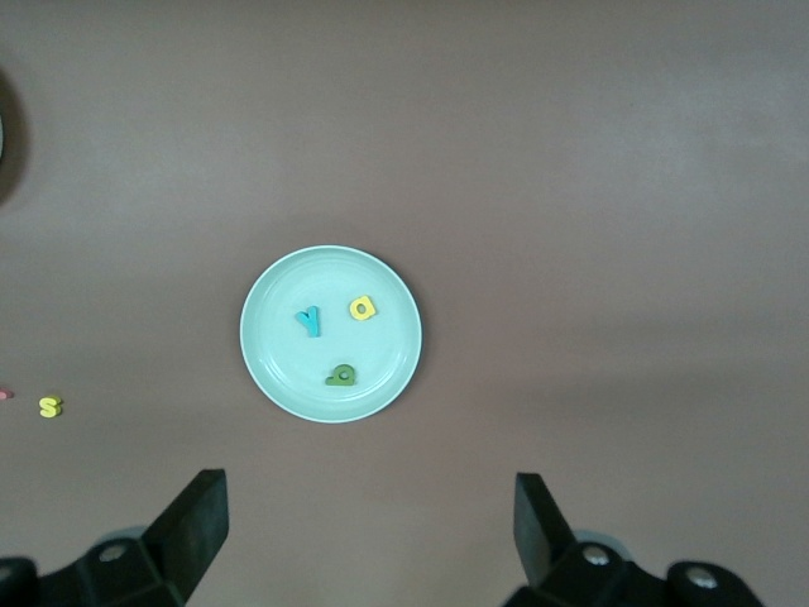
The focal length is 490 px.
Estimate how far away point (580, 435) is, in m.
0.573
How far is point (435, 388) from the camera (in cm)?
56.8
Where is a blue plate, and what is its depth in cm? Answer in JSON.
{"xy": [333, 363], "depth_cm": 56.0}
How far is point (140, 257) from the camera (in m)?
0.550
